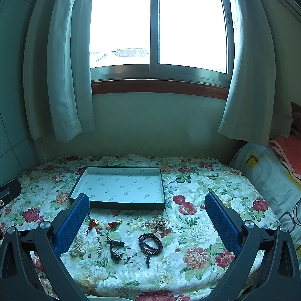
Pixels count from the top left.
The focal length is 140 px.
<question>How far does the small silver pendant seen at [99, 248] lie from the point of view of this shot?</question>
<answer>28.7 centimeters</answer>
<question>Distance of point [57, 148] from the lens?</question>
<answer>79.6 centimeters</answer>
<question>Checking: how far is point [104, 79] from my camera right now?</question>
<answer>74.3 centimeters</answer>
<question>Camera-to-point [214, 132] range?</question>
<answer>80.8 centimeters</answer>
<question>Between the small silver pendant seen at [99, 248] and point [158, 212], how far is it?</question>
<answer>21.6 centimeters</answer>
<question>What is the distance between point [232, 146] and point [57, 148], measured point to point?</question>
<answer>117.0 centimeters</answer>
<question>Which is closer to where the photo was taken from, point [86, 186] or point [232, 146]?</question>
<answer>point [86, 186]</answer>
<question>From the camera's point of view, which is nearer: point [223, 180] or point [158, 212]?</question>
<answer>point [158, 212]</answer>
